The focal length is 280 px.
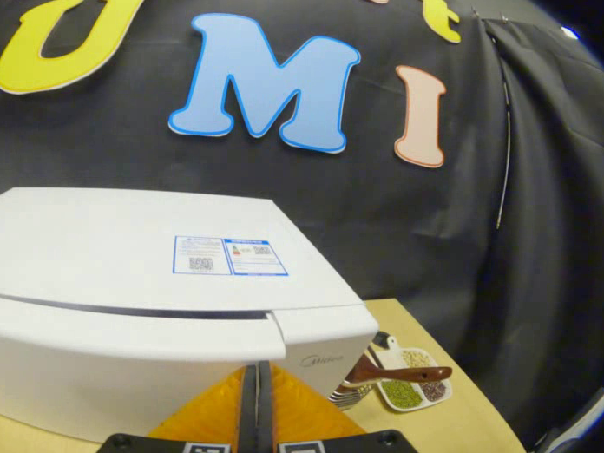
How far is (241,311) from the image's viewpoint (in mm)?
158

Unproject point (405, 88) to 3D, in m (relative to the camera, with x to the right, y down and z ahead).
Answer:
(0.266, -0.378, 0.567)

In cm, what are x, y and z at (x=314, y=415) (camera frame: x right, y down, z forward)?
(0.9, 8.2, 8.4)

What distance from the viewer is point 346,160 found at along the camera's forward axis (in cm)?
56.7

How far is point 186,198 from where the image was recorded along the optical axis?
328mm

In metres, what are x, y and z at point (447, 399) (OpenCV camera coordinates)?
(0.315, 0.375, 0.395)

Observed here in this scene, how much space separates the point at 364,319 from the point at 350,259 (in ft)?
1.529

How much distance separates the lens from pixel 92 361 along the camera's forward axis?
97 mm

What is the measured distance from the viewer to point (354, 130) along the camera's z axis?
21.77 inches

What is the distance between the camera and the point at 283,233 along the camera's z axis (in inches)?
11.31

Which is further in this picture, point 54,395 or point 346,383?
point 346,383

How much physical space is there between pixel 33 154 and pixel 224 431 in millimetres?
554

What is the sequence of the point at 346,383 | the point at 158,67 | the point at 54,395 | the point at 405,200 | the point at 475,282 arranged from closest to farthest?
1. the point at 54,395
2. the point at 346,383
3. the point at 158,67
4. the point at 405,200
5. the point at 475,282

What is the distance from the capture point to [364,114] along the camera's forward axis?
550mm

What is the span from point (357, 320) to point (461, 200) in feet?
2.250

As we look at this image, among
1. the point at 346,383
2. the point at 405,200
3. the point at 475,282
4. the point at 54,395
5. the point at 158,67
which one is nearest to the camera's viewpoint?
the point at 54,395

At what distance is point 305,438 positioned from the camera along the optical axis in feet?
0.222

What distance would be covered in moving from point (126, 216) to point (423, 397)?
572 millimetres

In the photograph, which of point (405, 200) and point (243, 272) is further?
point (405, 200)

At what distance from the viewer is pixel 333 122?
20.87 inches

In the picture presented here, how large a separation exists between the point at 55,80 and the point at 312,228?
614 millimetres

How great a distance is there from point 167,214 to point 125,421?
9.13 inches
